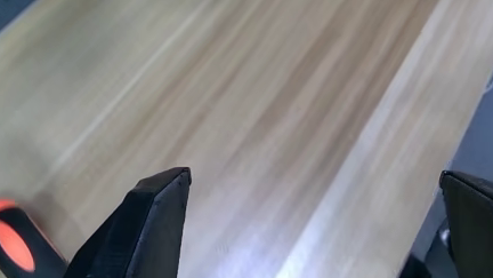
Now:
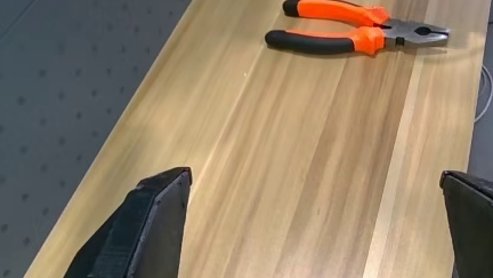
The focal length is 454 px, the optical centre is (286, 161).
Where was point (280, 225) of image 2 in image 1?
[249, 113]
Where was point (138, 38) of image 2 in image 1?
out of view
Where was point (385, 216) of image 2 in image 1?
[370, 134]
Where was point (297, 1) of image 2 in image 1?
out of view
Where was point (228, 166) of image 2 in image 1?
[208, 34]
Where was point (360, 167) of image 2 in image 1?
[357, 75]
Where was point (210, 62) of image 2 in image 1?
out of view
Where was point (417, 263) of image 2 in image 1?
[392, 193]
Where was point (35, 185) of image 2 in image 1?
out of view
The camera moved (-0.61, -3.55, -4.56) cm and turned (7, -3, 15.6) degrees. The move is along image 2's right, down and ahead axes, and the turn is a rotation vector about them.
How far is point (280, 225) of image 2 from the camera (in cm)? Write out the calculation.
In image 1: (249, 113)
Lens distortion: small
Corrected for the turn = (249, 113) rotated by (-7, 3, -15.6) degrees = (269, 176)
Shift in y = 176 − 225 = -49 px
Pixels from centre = 176 − 161 = 15 px
Depth = (focal length × move down − pixels from centre × move ahead) ÷ shift = (454 × (-3.55) − 15 × (-4.56)) ÷ (-49) = (-1611.7 − (-68.4)) ÷ (-49) = -1543.3 ÷ (-49) = 31.5 cm
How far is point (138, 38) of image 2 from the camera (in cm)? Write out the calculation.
In image 1: out of view, so can't triangulate
Estimated depth ≈ 39.4 cm
